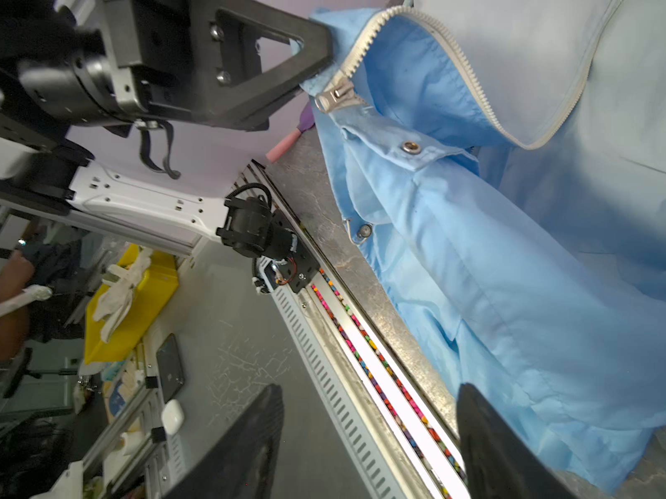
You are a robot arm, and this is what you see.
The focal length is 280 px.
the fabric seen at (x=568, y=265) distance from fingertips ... 12.8 cm.
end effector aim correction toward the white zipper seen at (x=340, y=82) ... 1.4 cm to the left and 9.1 cm up.
